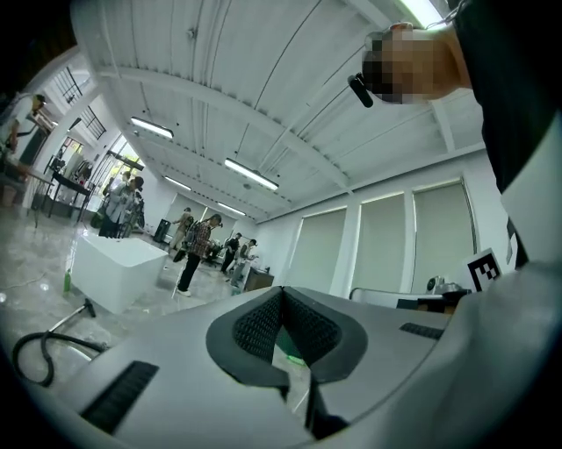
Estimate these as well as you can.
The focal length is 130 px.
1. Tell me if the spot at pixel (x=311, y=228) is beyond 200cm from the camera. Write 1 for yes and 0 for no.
1
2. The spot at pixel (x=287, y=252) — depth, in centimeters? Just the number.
359.1
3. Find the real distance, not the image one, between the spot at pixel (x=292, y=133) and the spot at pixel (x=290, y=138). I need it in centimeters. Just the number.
9.8
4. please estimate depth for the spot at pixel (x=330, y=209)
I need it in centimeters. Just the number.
287.6
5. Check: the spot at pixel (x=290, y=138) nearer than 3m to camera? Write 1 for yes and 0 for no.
1
